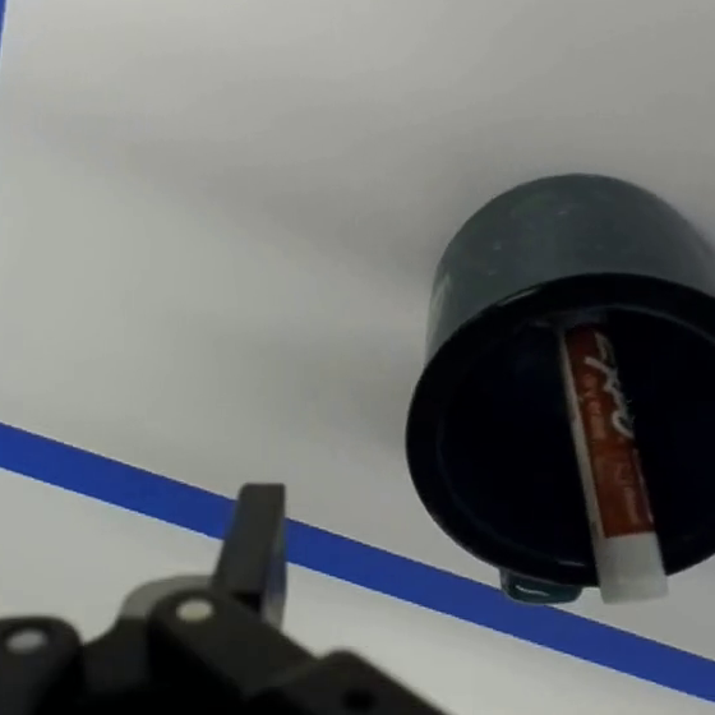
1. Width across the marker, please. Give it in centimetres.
1.7 cm
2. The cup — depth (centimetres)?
25.8 cm, roughly.
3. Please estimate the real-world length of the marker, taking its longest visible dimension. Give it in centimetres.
8.1 cm.
